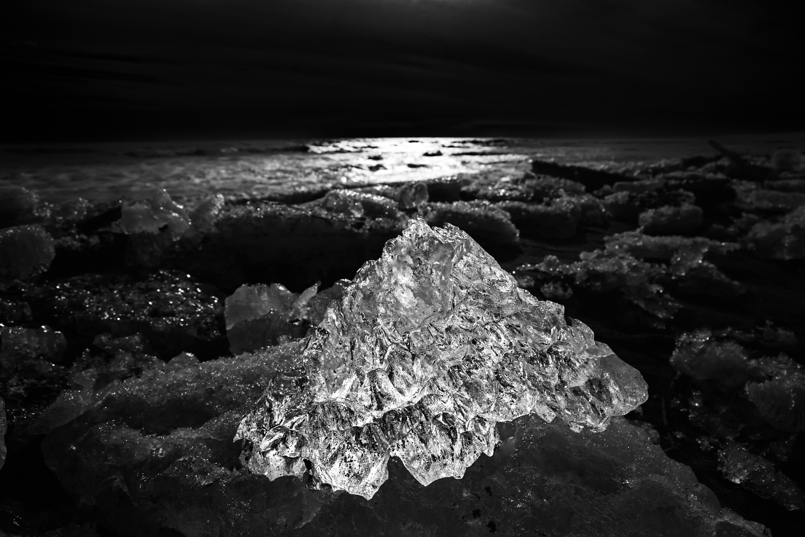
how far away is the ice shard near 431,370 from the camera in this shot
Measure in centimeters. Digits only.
61.3
